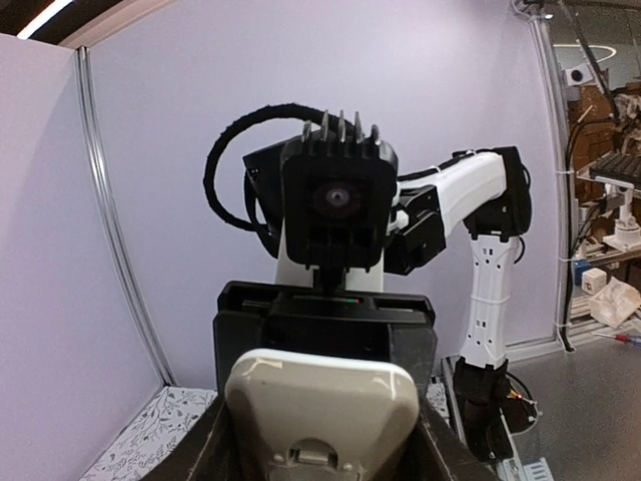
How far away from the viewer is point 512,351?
0.65 metres

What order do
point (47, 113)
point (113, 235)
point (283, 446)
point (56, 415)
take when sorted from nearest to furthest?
point (283, 446), point (56, 415), point (47, 113), point (113, 235)

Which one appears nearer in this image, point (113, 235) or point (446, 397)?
point (446, 397)

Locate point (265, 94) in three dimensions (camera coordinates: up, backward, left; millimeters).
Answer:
(281, -634, 103)

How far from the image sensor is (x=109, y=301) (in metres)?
0.73

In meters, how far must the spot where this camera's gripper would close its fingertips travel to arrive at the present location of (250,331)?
0.04

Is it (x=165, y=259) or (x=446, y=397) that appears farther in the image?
(x=165, y=259)

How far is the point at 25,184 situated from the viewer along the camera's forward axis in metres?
0.52

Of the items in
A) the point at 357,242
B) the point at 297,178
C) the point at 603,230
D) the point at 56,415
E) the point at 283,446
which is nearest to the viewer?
the point at 283,446

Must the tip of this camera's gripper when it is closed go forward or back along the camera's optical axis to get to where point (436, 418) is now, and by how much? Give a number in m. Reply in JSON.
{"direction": "back", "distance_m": 0.018}

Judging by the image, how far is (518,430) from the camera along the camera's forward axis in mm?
444

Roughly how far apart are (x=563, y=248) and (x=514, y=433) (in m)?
0.38

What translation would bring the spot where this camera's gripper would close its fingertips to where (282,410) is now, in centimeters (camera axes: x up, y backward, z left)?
(1.0, 1.8, 0.9)

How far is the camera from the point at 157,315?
81.3cm

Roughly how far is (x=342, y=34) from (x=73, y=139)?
2.187 ft

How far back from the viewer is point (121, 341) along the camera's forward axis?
28.97 inches

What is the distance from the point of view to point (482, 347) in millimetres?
437

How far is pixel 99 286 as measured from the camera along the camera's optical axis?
70.5 cm

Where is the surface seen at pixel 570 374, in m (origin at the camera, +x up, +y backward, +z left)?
(-0.276, -0.516, -0.505)

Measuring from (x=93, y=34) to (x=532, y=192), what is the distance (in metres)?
3.01

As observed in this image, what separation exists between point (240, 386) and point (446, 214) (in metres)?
0.26

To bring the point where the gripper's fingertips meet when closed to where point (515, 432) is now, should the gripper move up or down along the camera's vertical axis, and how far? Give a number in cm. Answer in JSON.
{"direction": "down", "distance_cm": 27.8}

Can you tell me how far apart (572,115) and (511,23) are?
21.7 centimetres

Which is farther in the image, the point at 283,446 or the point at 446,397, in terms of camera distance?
the point at 446,397

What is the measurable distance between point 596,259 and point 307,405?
124.2 cm

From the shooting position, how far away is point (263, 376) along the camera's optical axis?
0.08 metres

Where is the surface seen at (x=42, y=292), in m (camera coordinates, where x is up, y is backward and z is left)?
(-0.115, -0.538, 0.565)
